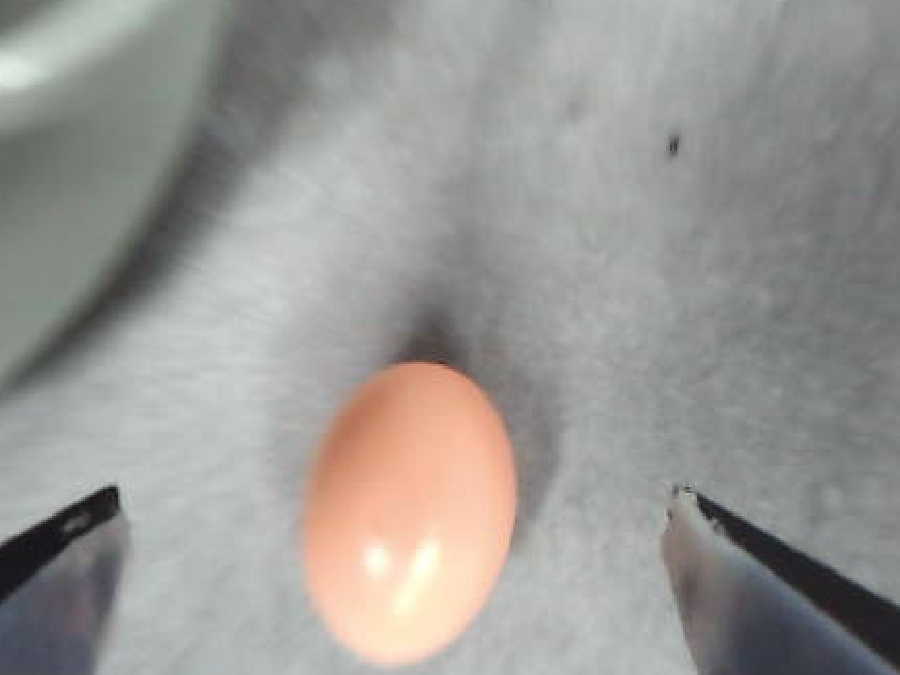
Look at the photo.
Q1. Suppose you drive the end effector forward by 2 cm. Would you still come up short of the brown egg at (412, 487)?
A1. yes

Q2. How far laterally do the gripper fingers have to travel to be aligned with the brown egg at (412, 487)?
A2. right 0.3 cm

